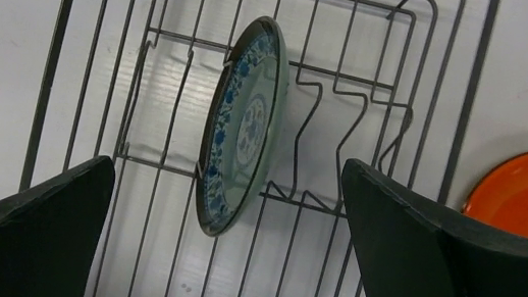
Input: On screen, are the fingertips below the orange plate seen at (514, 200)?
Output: No
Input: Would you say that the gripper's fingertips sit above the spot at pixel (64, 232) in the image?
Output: Yes
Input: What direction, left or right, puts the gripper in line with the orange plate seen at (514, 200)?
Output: Right
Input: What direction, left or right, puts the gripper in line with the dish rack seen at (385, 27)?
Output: Right
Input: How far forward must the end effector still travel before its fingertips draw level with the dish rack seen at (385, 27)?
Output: 7.5 inches
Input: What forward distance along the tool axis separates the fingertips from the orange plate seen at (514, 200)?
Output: 2.9 inches
